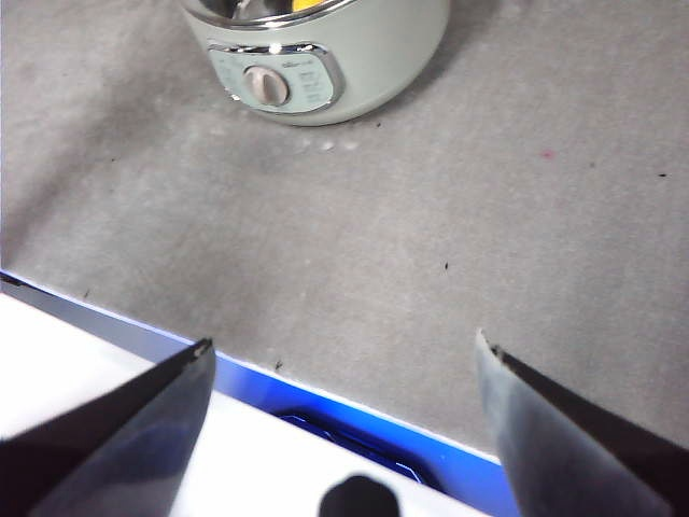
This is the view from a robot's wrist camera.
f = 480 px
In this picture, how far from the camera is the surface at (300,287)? Approx. 423 mm.
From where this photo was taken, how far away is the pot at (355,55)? Approx. 400 mm.
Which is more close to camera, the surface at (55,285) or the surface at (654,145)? The surface at (654,145).
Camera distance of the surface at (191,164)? Approx. 506 mm.
